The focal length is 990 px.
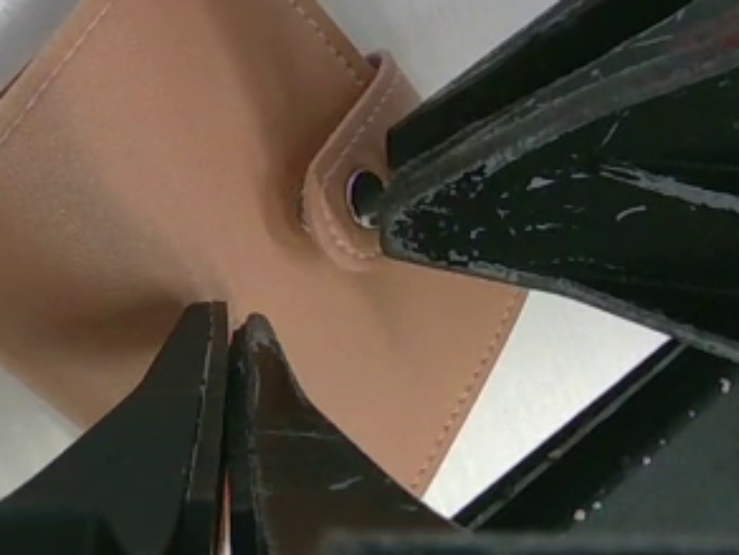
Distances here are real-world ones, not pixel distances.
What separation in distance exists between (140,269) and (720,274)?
8.2cm

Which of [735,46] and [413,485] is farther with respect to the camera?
[413,485]

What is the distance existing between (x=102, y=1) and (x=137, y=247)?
0.037 meters

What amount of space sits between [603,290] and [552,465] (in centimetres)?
10.4

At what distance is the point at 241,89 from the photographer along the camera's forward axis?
0.155 metres

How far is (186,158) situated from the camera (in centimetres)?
15.0

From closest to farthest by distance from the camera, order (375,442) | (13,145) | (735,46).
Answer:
(735,46)
(13,145)
(375,442)

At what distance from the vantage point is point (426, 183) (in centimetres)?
14.4

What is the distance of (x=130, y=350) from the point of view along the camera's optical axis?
5.89 inches

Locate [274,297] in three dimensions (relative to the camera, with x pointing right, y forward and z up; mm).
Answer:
(-16, 164, -3)

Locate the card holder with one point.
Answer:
[158, 145]

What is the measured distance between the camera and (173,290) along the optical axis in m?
0.152

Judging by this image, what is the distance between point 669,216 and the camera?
0.138 meters

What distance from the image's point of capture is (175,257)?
0.496ft

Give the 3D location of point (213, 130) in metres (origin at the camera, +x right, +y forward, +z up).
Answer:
(-0.024, 0.152, 0.023)

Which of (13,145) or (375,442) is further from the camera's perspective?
(375,442)

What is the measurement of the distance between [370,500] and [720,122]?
7.2 centimetres

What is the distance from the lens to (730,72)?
122 millimetres
